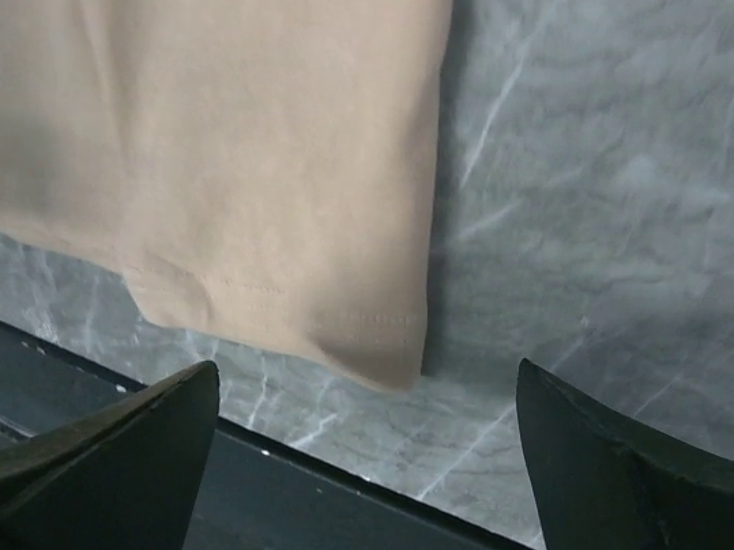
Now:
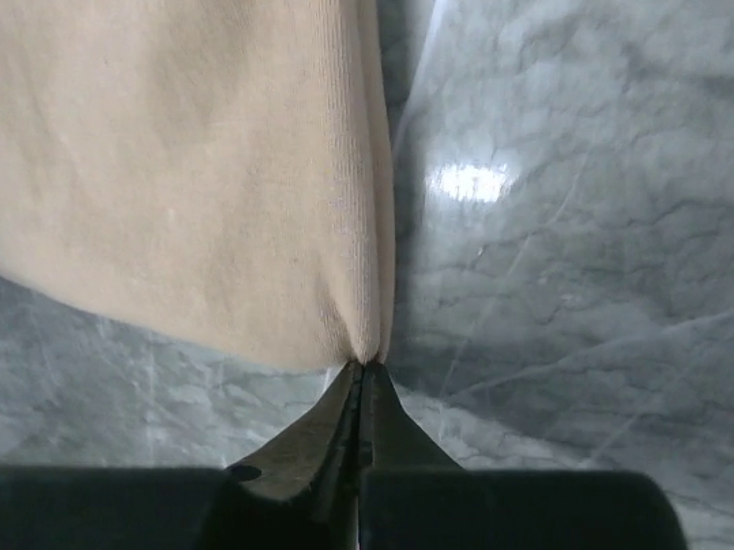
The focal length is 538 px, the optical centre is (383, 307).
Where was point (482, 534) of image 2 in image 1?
on the gripper
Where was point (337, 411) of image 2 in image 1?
on the gripper
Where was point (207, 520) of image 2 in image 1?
on the gripper
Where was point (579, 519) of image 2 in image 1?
on the gripper
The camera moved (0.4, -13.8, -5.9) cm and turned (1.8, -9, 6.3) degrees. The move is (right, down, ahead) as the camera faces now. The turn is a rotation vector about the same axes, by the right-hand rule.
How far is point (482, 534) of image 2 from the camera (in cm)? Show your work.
In image 1: it moves with the camera, so can't triangulate
Estimated depth ≈ 3.1 cm
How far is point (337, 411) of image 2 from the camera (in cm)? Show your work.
In image 1: it moves with the camera, so can't triangulate
Estimated depth ≈ 10.3 cm
